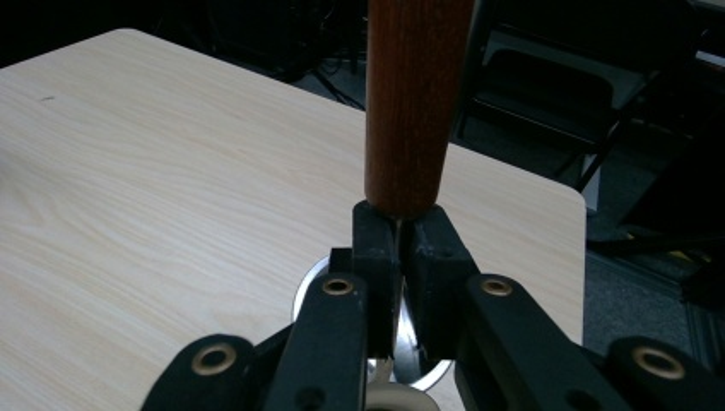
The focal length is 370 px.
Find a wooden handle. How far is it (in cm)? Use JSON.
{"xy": [419, 29], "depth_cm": 6.6}
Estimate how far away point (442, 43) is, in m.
0.07
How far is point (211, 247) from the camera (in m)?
0.37
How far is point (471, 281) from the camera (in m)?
0.07
